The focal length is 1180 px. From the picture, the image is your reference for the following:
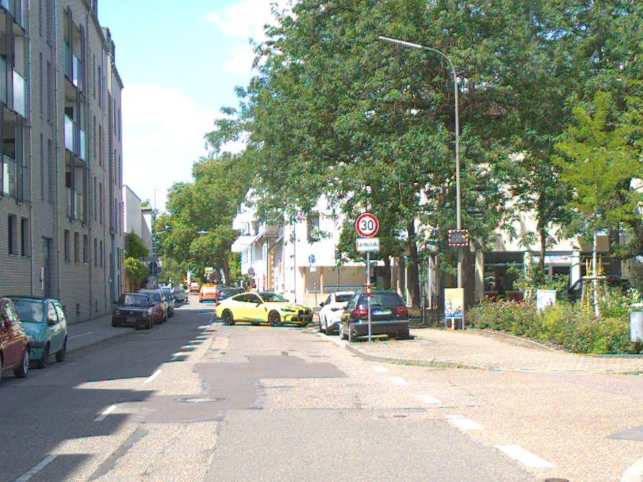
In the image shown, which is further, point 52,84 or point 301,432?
point 52,84

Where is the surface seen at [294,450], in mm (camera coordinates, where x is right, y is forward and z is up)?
(-255, 11180, -1907)

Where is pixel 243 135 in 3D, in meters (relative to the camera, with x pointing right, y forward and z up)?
(-3.37, 51.13, 4.35)

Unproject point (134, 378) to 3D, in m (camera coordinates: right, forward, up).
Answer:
(-3.40, 21.47, -2.39)

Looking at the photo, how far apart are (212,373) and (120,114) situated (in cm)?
5704

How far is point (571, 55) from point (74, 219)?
21941 mm

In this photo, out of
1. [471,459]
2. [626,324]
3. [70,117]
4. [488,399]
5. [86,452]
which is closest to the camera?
[471,459]

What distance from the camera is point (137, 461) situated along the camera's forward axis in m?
10.7

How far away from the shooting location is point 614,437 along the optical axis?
12.2 m

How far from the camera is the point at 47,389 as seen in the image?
19583 mm

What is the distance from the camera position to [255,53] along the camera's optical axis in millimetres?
43310

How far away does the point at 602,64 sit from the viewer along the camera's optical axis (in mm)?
45955

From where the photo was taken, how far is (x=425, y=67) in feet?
153

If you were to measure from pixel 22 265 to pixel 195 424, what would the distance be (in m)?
26.6

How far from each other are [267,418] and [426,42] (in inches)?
1189

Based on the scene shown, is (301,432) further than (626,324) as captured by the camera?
No

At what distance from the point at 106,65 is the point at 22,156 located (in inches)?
1027

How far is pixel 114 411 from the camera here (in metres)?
15.2

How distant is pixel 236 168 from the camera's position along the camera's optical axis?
172 feet

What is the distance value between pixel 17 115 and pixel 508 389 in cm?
2574

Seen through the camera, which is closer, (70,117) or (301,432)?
(301,432)

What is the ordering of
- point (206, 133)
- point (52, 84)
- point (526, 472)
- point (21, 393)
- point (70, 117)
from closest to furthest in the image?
1. point (526, 472)
2. point (21, 393)
3. point (52, 84)
4. point (206, 133)
5. point (70, 117)

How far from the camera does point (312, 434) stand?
1262 cm
